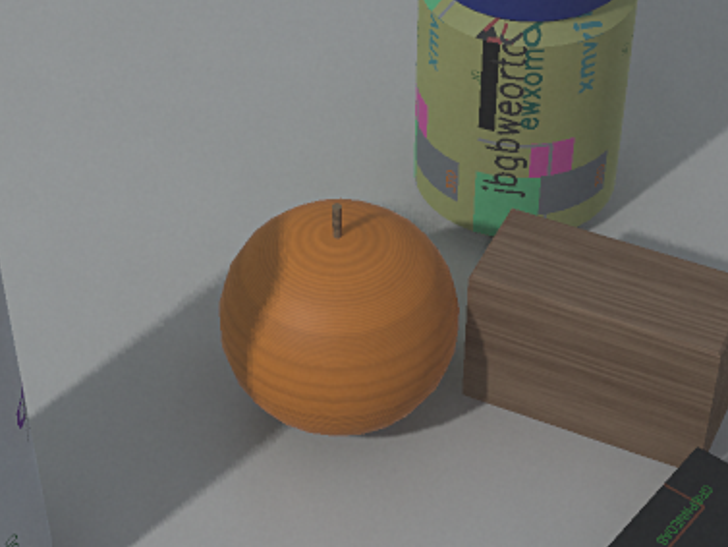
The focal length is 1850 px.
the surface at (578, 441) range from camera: 51 centimeters
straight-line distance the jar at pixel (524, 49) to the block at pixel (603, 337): 9 centimeters
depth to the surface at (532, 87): 52 centimeters
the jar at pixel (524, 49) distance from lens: 52 centimeters
